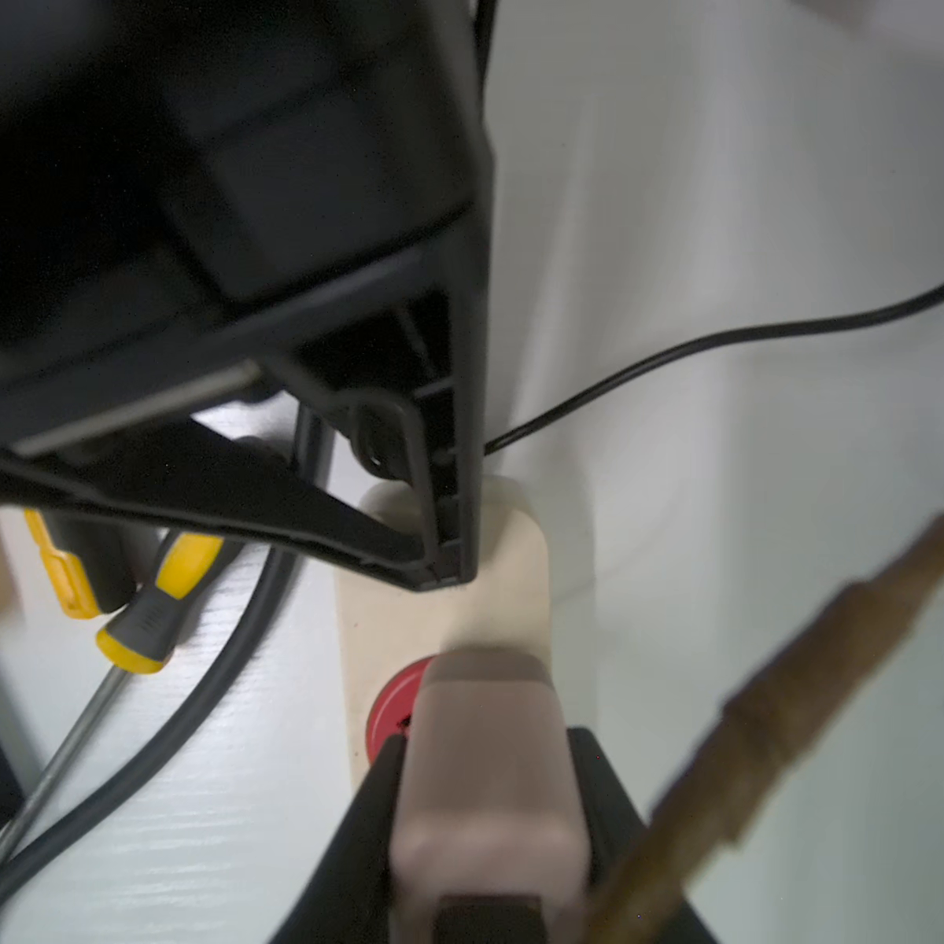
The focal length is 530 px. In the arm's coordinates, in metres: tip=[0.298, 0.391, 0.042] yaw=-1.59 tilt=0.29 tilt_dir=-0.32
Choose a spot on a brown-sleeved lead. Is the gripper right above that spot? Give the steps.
Brown-sleeved lead: pixel (628, 893)
Spot straight below the gripper: (485, 765)
Gap right in the image ≈ 0.014 m
Gap up in the image ≈ 0.010 m (as if seen from straight overhead; perspective puts the point's pixel below the landing spot)
Image right, in the arm's axes = (cos(yaw), sin(yaw)) = (cos(-1.59), sin(-1.59)) = (-0.019, -1.000)
Image up, in the arm's axes = (-sin(yaw), cos(yaw)) = (1.000, -0.019)
Move = gap right * image right + gap up * image up = 0.014 * (-0.019, -1.000) + 0.010 * (1.000, -0.019) = (0.010, -0.014) m
Target = tip + move = (0.298, 0.391) + (0.010, -0.014) = (0.308, 0.377) m
Length of the move = sqrt(0.010^2 + (-0.014)^2) = 0.017 m
Lined up (within 0.02 m)? 0.017 < 0.02, so yes
